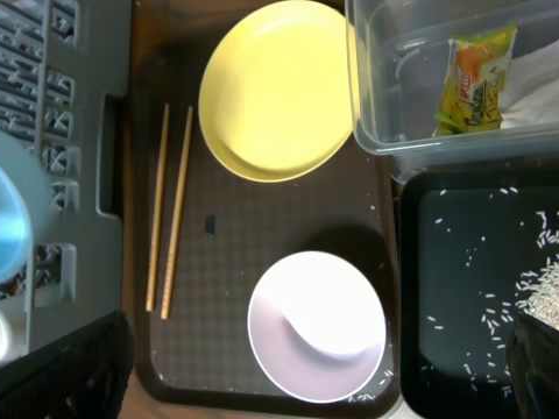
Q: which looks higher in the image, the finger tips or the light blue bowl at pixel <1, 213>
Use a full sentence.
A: The light blue bowl at pixel <1, 213> is higher in the image.
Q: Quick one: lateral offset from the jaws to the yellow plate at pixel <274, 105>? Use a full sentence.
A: The left/right gap between the gripper fingers and the yellow plate measures 0.045 m left.
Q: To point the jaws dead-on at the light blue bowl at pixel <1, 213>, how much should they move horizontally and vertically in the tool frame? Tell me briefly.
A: You'd move 0.248 m left and 0.055 m down.
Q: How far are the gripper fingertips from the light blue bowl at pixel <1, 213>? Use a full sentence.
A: The gap between the jaw tips and the light blue bowl at pixel <1, 213> is about 0.318 m.
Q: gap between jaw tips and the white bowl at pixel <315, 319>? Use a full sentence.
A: The white bowl at pixel <315, 319> sits 0.264 m from the gripper's fingertips.
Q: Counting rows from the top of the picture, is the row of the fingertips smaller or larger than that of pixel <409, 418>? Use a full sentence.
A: The row number is smaller for the fingertips.
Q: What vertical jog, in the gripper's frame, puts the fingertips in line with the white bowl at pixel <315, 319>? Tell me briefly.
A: Go 0.168 m down.
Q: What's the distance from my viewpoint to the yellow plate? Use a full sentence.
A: The distance between the lens and the yellow plate is 0.389 m.
